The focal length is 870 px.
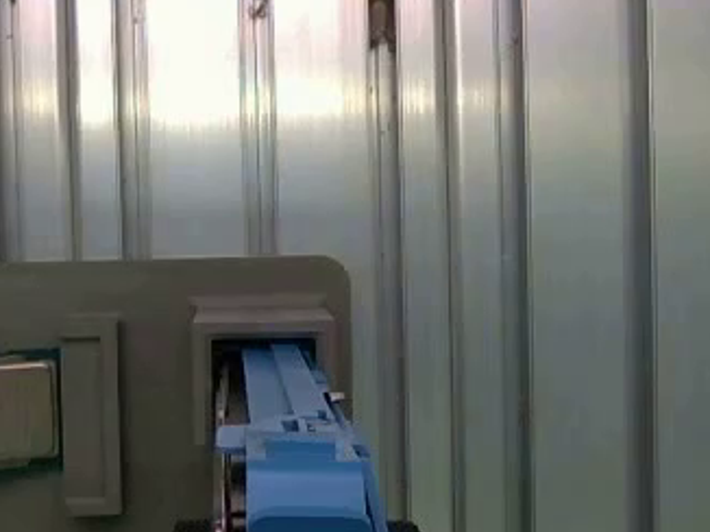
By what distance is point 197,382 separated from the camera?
0.772 ft

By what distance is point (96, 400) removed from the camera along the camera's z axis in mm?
254

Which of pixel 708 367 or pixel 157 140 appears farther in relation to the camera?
pixel 708 367

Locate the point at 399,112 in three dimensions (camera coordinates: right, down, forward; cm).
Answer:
(1.4, -4.9, 27.8)

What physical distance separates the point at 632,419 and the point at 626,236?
0.059m

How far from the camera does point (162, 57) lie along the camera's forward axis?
266 millimetres

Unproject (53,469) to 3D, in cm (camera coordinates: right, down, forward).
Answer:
(-9.3, 6.3, 25.9)

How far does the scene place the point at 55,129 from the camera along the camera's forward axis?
0.263 metres

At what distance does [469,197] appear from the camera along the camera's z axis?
0.283m

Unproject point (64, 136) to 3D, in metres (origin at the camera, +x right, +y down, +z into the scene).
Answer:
(-0.092, -0.041, 0.264)

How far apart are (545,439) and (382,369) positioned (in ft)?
0.189

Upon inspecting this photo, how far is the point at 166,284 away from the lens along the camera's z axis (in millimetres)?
261

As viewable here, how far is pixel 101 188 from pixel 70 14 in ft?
0.185

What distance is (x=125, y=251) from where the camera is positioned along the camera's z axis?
270mm

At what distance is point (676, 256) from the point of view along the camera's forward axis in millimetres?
294

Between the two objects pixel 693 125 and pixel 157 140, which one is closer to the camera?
pixel 157 140

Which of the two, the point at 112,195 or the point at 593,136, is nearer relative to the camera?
the point at 112,195

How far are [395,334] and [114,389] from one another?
90 mm

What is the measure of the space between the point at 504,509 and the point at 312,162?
128 mm

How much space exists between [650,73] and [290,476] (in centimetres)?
21.0

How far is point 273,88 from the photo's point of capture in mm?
272
